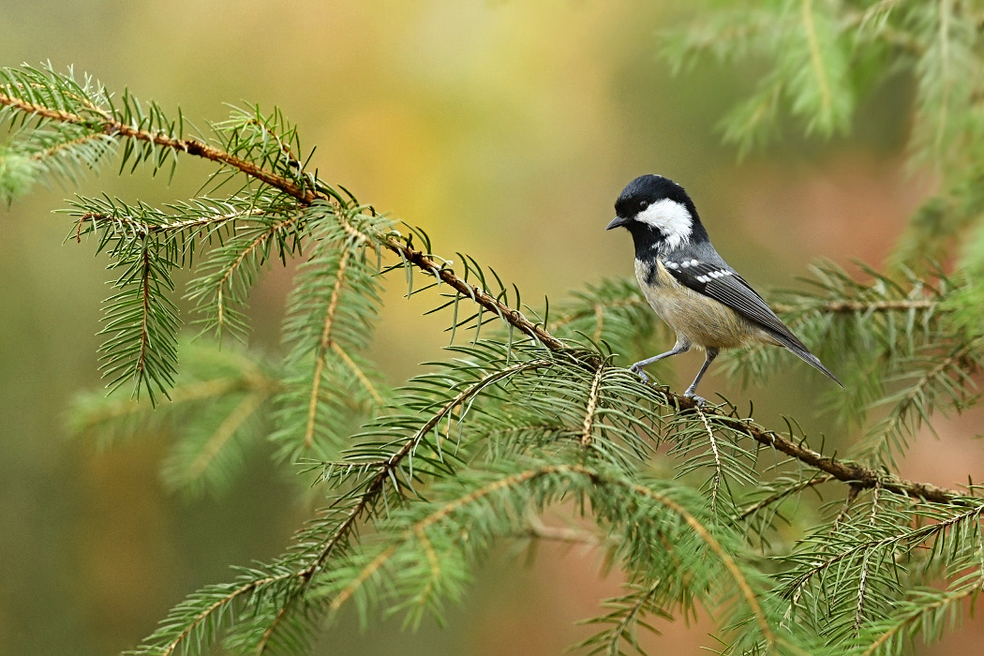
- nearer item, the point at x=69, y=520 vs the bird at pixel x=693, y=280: bird at pixel x=693, y=280
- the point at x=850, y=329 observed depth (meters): 0.382
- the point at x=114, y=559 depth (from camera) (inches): 20.8
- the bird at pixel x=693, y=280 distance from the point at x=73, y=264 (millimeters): 303
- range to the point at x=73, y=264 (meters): 0.525
